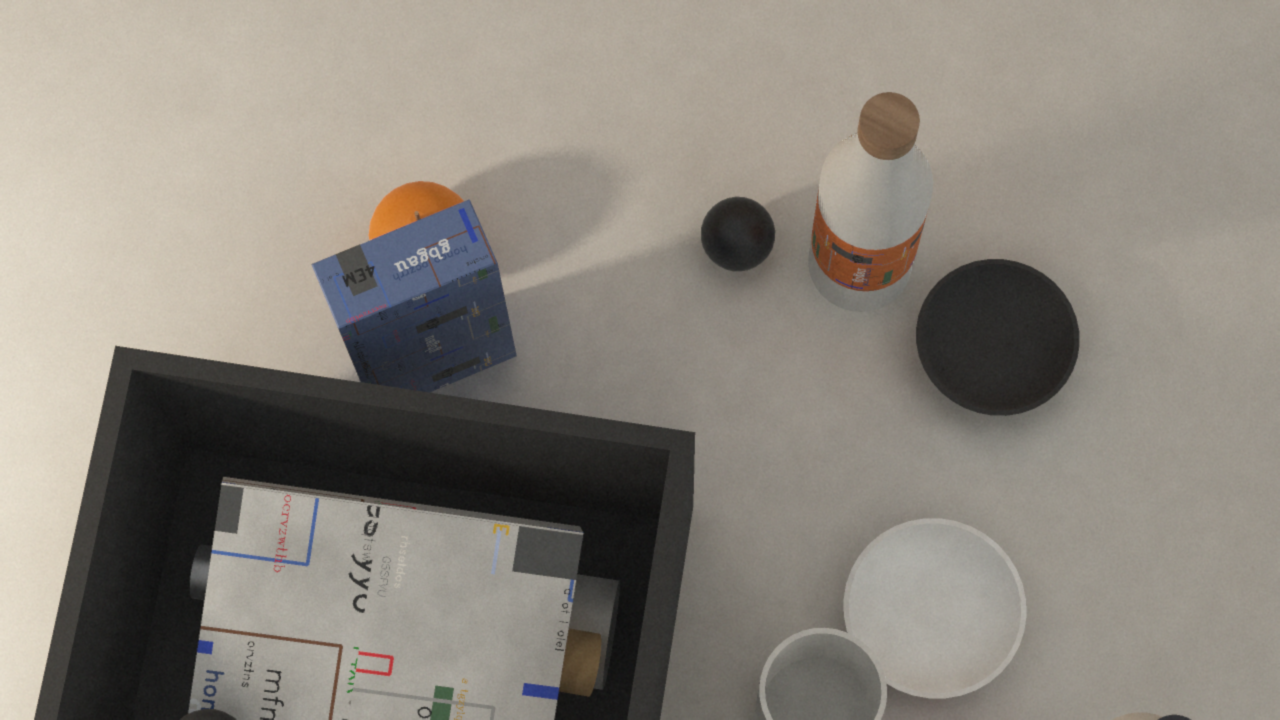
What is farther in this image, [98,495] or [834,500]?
[834,500]

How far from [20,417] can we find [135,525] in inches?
5.94

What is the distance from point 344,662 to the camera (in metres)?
1.41

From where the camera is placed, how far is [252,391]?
1.41 meters

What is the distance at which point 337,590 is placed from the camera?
140.0 cm

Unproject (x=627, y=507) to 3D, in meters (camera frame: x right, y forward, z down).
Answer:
(-0.007, 1.533, 0.082)

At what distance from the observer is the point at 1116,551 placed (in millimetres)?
1545

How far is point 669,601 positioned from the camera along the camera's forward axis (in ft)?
4.53

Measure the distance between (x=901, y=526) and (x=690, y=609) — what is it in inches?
4.98

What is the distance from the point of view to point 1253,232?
5.234ft

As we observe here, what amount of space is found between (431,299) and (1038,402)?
357mm

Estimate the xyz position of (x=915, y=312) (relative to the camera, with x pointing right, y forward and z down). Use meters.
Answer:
(0.159, 1.585, -0.027)

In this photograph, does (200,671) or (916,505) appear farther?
(916,505)

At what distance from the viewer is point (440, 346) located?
150.2 centimetres

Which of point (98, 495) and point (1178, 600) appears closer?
point (98, 495)

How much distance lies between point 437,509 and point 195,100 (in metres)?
0.35

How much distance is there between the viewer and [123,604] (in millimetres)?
1463
